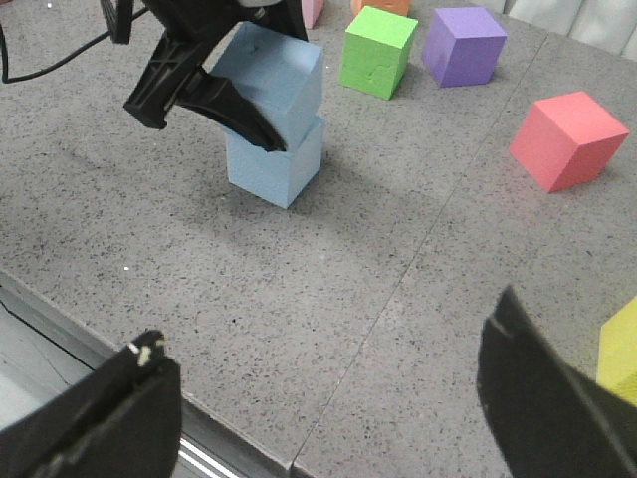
How far back from the lens is the spot at pixel x=134, y=154?
Answer: 44.0 cm
Measure the spot at pixel x=158, y=271 to the spot at pixel x=63, y=177, straight line.
Answer: 13.0 cm
What's the distance from my viewpoint to the spot at pixel x=158, y=271?
Answer: 36.7 cm
Give me the depth of the spot at pixel x=63, y=177.
Answer: 41.5 cm
Tell me the distance from the viewpoint to the spot at pixel x=365, y=333.
Answer: 35.1 cm
Estimate the camera's range to the spot at pixel x=40, y=440.
Answer: 7.2 cm
